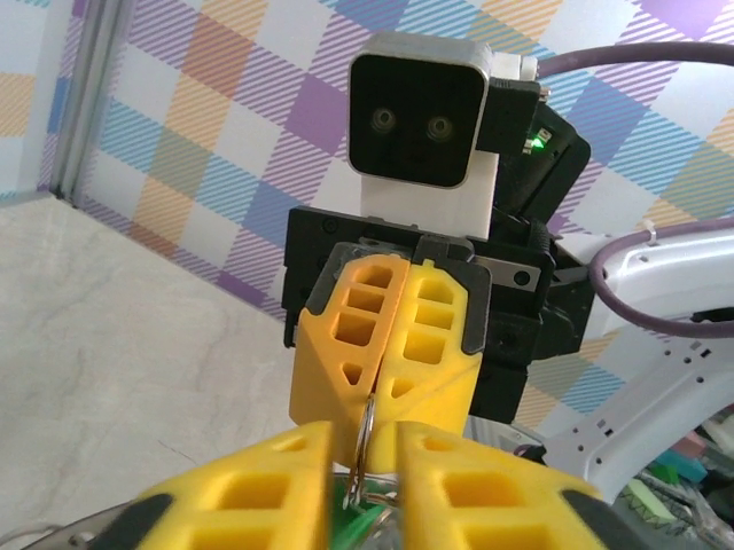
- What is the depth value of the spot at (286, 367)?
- 61.4 centimetres
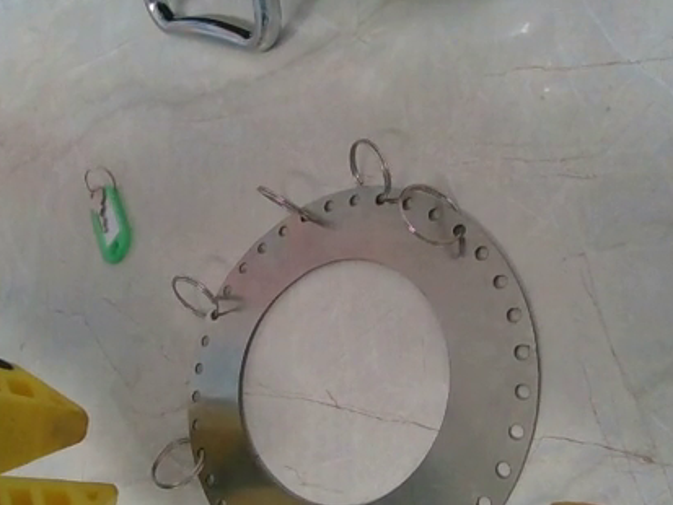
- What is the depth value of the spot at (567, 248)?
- 19.1 centimetres
